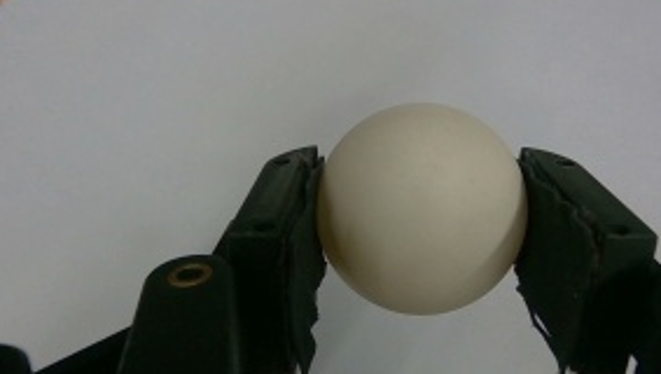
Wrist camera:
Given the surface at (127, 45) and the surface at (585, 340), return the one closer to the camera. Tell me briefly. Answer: The nearer one is the surface at (585, 340).
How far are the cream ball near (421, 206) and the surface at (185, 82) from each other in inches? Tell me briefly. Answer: Estimated: 7.3 inches.
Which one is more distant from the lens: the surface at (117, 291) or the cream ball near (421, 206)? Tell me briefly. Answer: It would be the surface at (117, 291).
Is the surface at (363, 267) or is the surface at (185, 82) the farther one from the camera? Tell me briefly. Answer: The surface at (185, 82) is the farther one.
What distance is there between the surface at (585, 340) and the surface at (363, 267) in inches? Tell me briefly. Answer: Roughly 1.4 inches.
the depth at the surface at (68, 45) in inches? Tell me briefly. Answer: Depth: 9.7 inches.
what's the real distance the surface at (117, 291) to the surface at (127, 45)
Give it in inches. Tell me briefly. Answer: Just about 4.6 inches.
